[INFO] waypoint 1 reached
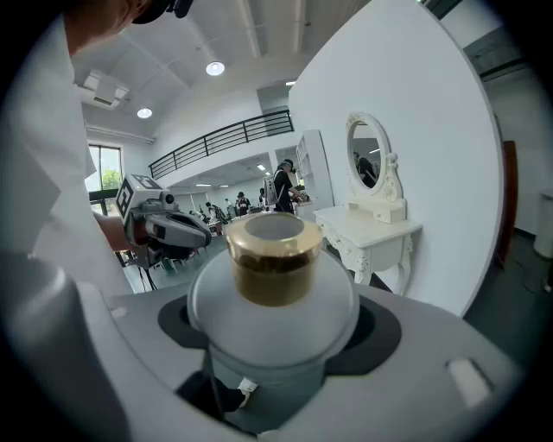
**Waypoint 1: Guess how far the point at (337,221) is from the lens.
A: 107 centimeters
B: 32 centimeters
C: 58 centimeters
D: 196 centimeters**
A

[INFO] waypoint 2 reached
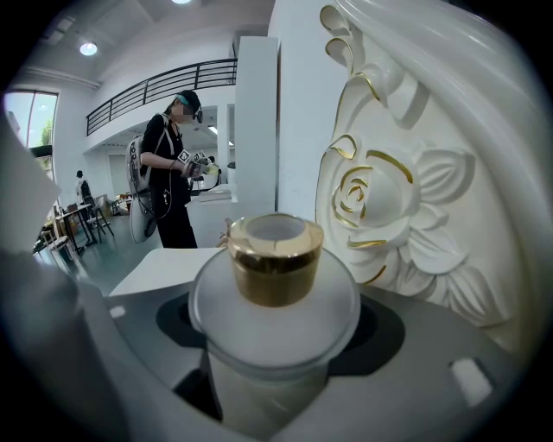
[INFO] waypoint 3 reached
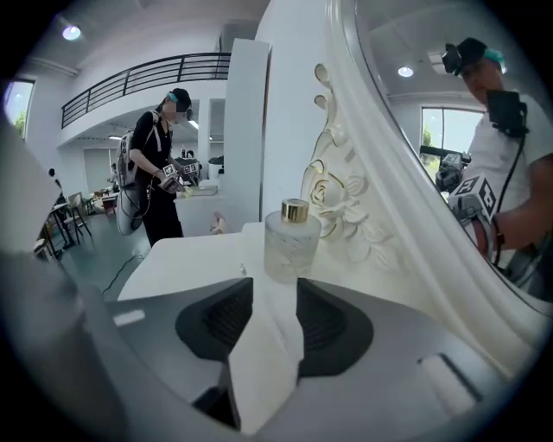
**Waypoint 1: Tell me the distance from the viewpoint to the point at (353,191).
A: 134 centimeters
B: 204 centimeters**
A

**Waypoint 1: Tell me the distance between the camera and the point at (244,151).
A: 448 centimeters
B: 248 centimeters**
A

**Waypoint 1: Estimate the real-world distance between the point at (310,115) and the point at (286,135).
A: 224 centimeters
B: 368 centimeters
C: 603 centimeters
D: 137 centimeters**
A

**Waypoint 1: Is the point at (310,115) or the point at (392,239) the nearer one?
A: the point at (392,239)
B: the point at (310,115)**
A

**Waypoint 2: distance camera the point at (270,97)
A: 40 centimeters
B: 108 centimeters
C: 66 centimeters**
C

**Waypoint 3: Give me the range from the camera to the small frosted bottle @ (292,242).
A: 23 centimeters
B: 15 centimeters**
B

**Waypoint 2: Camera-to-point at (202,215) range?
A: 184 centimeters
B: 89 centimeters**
B

